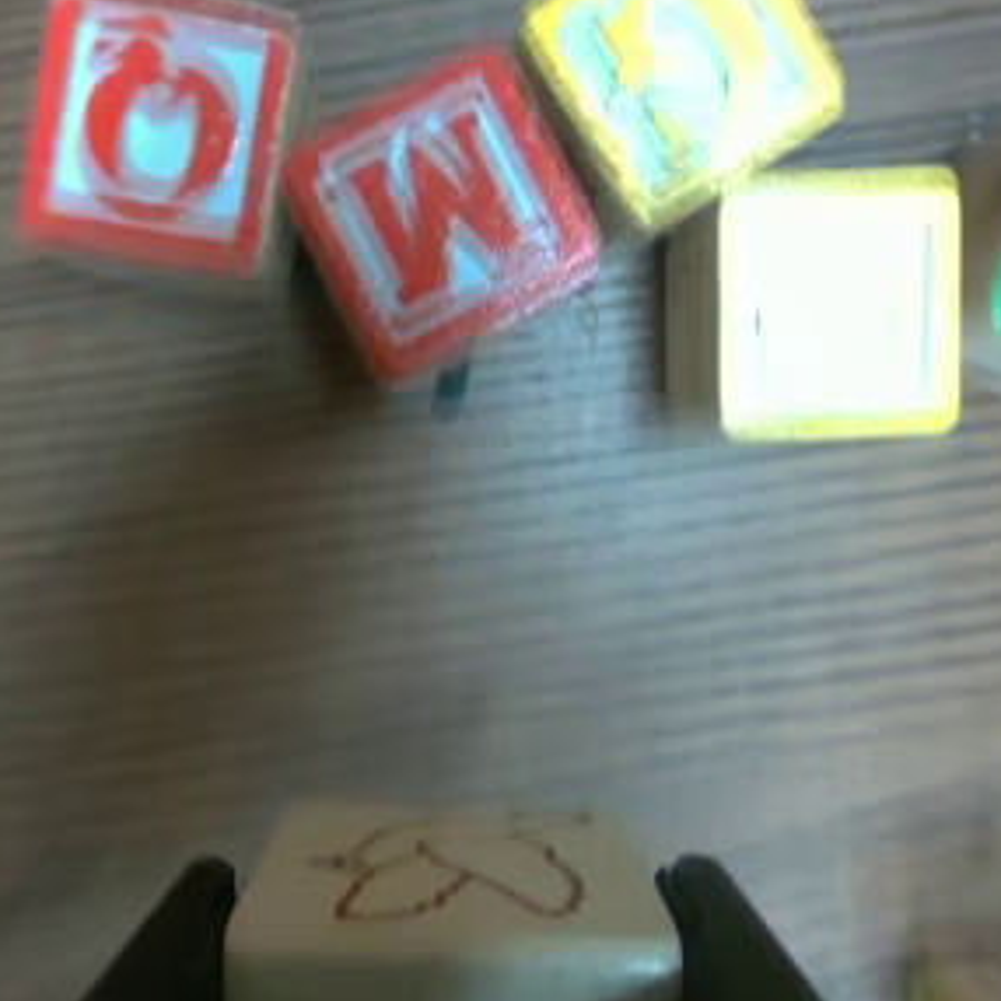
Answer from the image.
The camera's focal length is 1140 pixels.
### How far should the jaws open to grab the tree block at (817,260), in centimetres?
3.7 centimetres.

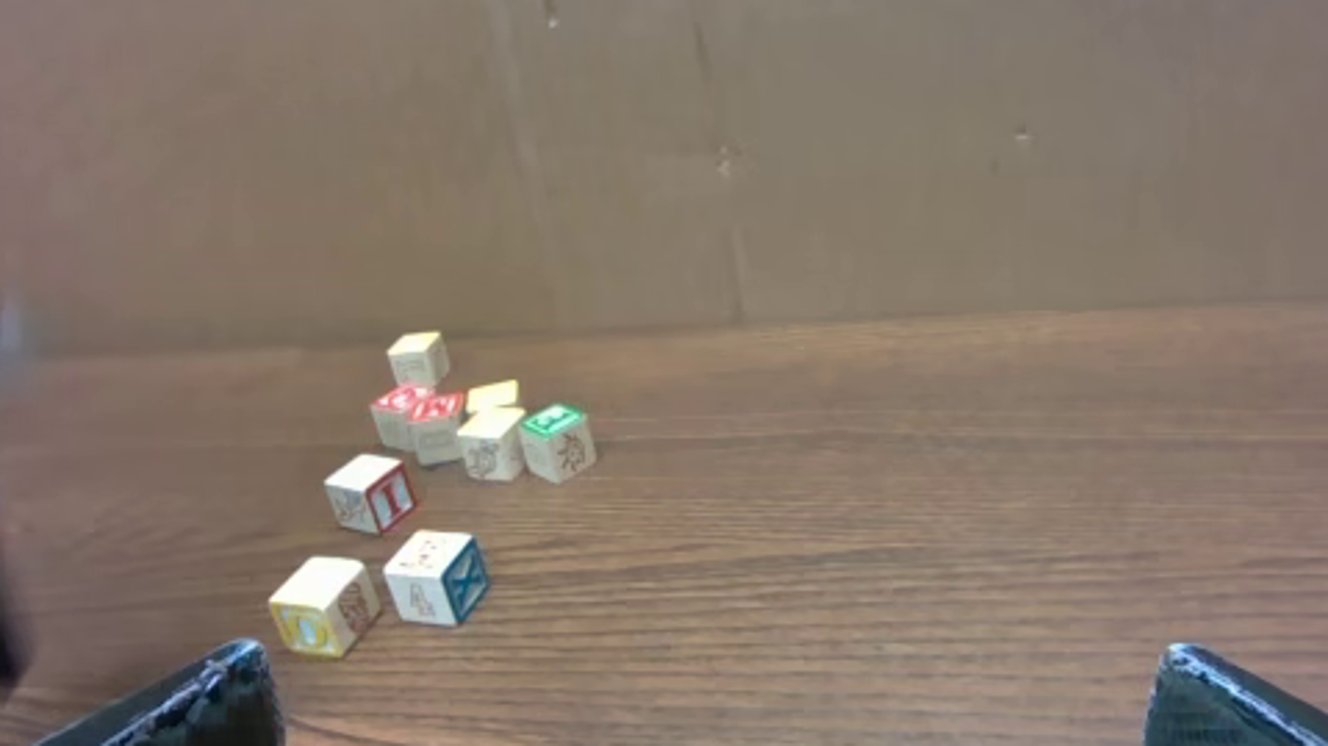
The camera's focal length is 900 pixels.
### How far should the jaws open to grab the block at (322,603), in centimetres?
4.8 centimetres.

